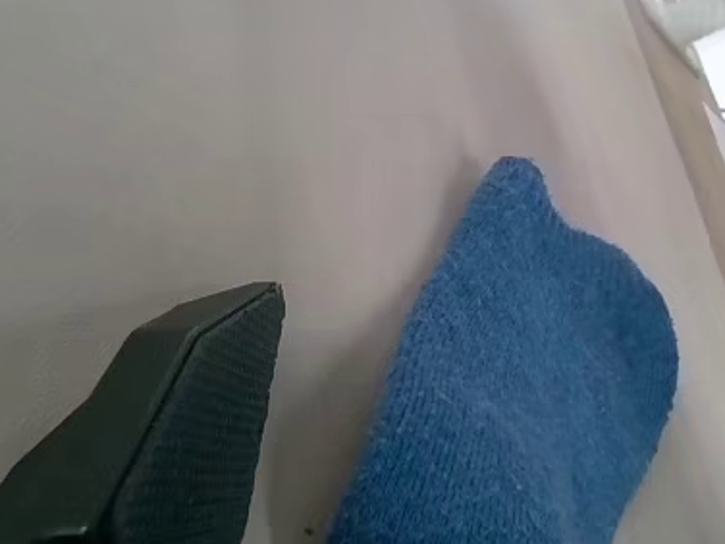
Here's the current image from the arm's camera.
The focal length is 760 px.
The camera's distance to the spot at [459, 435] comes out to 11.4 centimeters.
The z-distance from the camera to the spot at [66, 118] is 10.3 centimeters.
The spot at [459, 435] and the spot at [58, 199] are 6.4 centimeters apart.
Seen from the camera, the spot at [58, 199] lies at a depth of 9.8 centimeters.
The distance from the spot at [481, 380] to the spot at [66, 118] is 7.5 centimeters.
The distance between the lens and the spot at [213, 97] is 12.4 centimeters.
The distance between the lens and the spot at [66, 315] is 9.4 centimeters.
